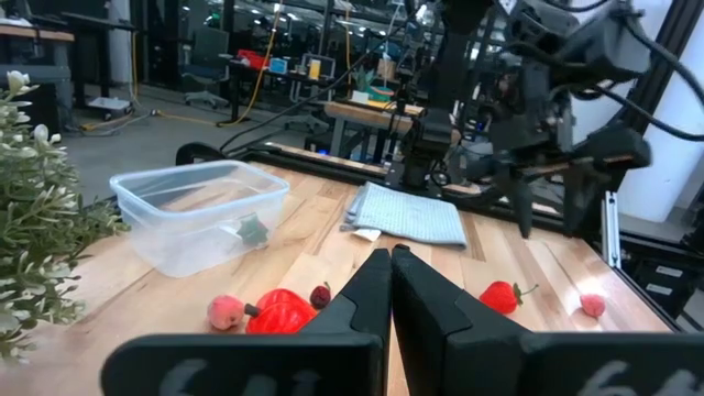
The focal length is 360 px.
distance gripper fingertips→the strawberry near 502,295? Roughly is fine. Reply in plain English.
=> Distance is 14 inches.
